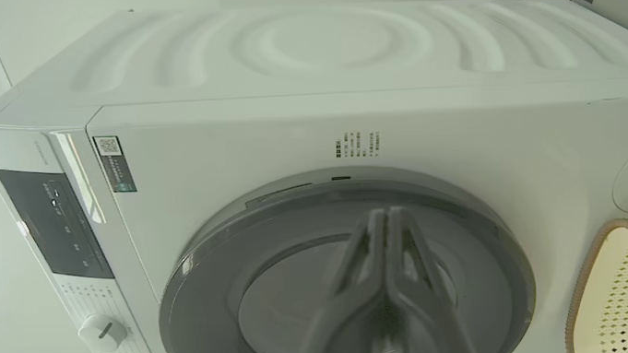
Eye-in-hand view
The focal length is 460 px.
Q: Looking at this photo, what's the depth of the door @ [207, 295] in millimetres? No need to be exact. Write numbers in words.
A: Five hundred forty millimetres
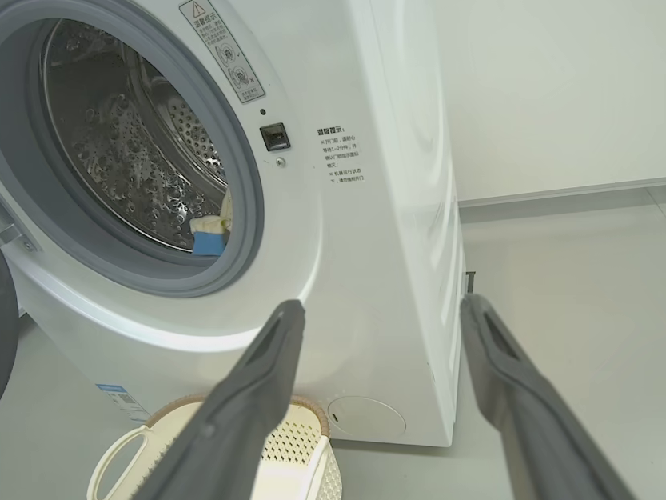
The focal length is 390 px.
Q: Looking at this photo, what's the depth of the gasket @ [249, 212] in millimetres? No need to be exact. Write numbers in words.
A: Three hundred ninety millimetres
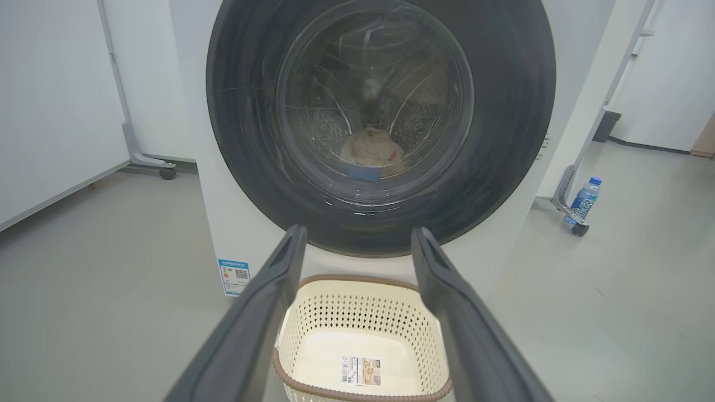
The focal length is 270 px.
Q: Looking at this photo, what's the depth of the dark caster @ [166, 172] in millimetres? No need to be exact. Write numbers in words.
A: One thousand eighty-six millimetres
